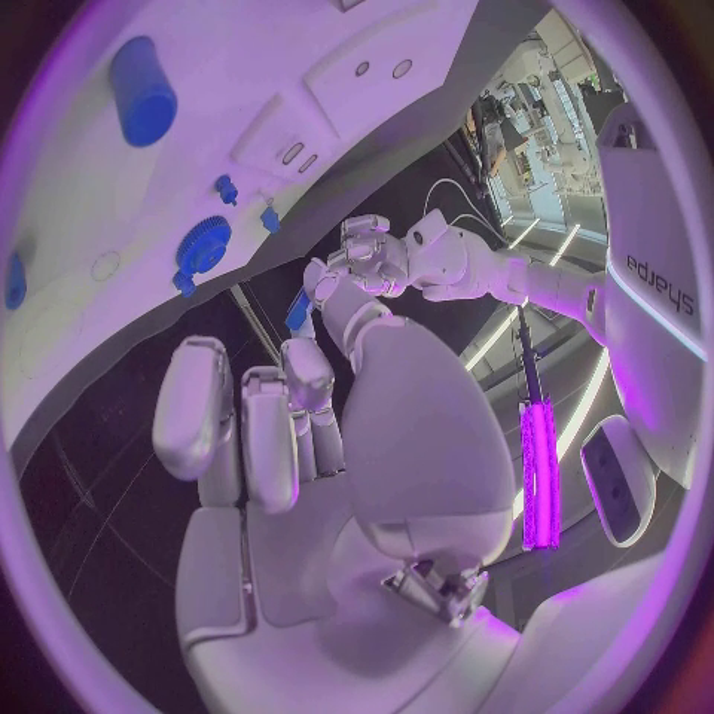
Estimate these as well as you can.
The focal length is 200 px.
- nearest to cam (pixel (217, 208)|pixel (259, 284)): pixel (217, 208)
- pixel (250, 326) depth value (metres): 0.91
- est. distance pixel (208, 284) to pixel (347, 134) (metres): 0.26
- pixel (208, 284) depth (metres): 0.26
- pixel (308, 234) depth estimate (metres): 0.50
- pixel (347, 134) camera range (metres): 0.17
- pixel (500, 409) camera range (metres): 2.48
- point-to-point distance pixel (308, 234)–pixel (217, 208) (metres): 0.39
